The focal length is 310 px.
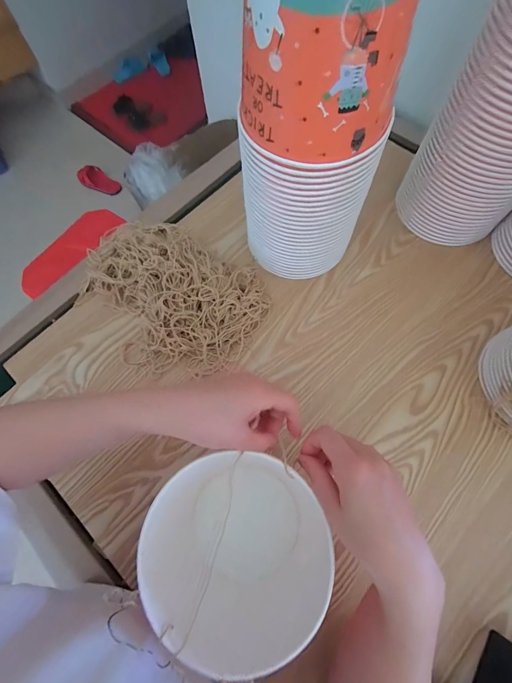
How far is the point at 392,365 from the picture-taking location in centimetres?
44.1

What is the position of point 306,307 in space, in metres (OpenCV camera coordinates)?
(0.079, -0.051, 0.480)

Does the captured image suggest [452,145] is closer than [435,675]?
No

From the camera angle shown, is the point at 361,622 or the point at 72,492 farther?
the point at 72,492

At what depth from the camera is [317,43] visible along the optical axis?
230 mm

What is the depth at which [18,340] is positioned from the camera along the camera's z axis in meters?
0.492

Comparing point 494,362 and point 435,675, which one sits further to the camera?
point 494,362

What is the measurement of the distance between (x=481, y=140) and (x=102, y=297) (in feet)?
1.855

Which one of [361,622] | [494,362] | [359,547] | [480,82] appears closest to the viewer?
[359,547]

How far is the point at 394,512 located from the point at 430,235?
449 millimetres

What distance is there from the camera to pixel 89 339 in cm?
47.7

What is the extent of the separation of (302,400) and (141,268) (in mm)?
298

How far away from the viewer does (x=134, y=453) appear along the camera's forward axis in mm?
417

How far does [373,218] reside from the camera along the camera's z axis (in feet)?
1.753

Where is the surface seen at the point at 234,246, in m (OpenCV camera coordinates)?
(-0.036, -0.160, 0.529)

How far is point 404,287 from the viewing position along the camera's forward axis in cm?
48.0

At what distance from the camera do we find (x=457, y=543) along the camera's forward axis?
14.26 inches

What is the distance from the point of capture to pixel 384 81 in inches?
10.33

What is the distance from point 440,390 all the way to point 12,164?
2.343 metres

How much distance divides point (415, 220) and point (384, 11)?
342 millimetres

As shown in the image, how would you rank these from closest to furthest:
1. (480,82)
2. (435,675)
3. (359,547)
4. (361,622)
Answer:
(359,547) < (361,622) < (435,675) < (480,82)

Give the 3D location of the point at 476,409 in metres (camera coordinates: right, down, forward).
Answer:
(0.301, 0.094, 0.417)

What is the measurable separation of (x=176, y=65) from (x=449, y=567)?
263.6 cm
